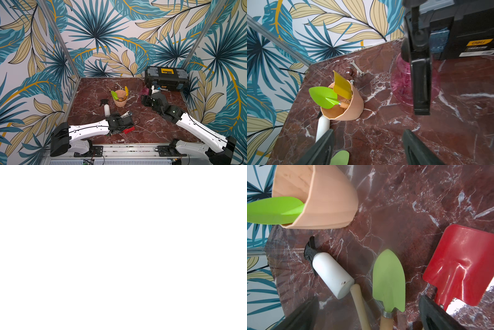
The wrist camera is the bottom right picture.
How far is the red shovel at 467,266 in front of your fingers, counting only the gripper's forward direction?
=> around 2.0 inches
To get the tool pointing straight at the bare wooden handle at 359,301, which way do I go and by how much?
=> 0.7 inches to the left; 4.5 inches down
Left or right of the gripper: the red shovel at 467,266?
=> right
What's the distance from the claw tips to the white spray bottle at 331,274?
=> around 6.1 inches
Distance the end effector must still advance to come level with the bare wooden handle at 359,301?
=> around 3.0 inches
